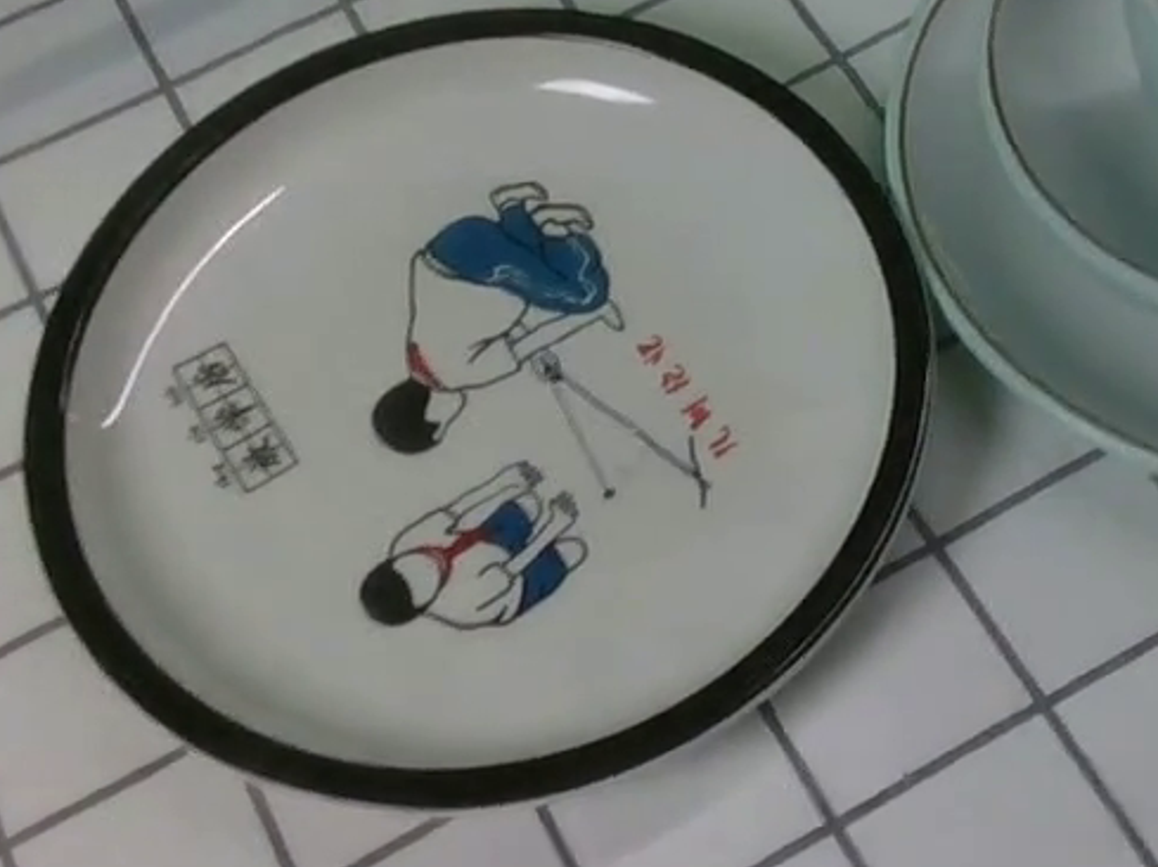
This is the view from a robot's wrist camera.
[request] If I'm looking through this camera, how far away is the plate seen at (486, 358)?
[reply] 46.5 centimeters
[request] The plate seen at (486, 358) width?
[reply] 18.6 centimeters
